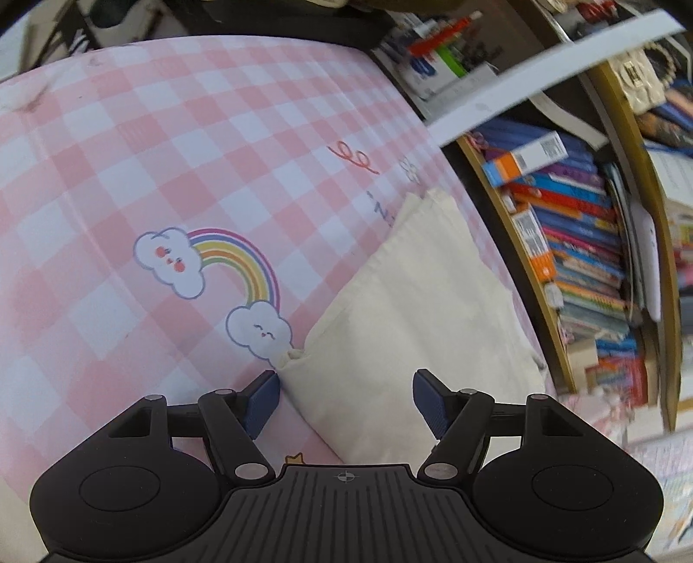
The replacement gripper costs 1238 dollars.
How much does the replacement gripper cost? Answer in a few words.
1238 dollars
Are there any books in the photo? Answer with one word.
Yes
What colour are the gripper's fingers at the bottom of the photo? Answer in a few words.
Black or dark grey
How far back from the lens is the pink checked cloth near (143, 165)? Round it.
The distance between the lens and the pink checked cloth near (143, 165) is 0.14 m.
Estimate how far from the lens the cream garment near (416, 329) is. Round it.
The cream garment near (416, 329) sits 0.25 m from the camera.
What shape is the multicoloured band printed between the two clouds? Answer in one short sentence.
It is a curved arch.
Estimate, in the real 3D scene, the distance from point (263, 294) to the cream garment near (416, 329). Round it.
As the crow flies, point (263, 294) to the cream garment near (416, 329) is 0.13 m.
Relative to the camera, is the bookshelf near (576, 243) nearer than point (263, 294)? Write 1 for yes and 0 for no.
0
